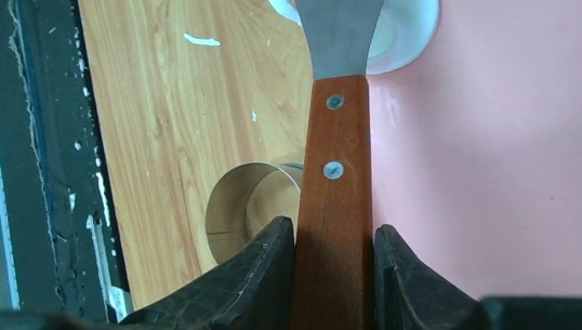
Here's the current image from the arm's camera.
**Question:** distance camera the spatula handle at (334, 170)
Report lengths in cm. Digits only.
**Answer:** 15.1

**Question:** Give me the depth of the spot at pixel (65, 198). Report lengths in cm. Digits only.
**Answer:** 39.1

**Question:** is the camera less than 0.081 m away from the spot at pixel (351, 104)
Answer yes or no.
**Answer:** no

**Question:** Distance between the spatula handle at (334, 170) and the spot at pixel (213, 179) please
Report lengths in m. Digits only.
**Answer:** 0.173

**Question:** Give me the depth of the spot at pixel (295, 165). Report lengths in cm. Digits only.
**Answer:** 27.7

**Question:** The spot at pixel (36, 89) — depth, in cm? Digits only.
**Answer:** 41.9

